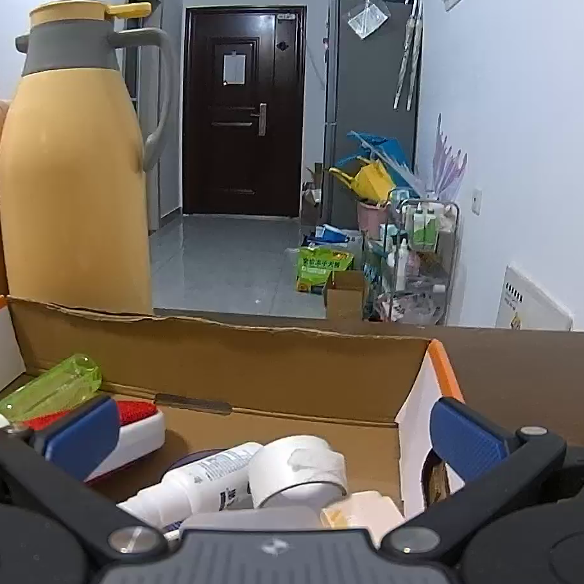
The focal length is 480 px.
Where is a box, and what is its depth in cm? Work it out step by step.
Location: (344, 294)
Opposite edges: (323, 293), (365, 296)
Size in pixels = √((365 − 323)² + (296 − 293)²) = 42 px
Physical size ≈ 18.4 cm
Distance = focal length × physical size / size in pixels = 480 × 18.4 / 42 = 210.3 cm
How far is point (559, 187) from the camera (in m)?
1.016
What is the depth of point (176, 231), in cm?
416.1
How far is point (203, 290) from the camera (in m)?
2.846
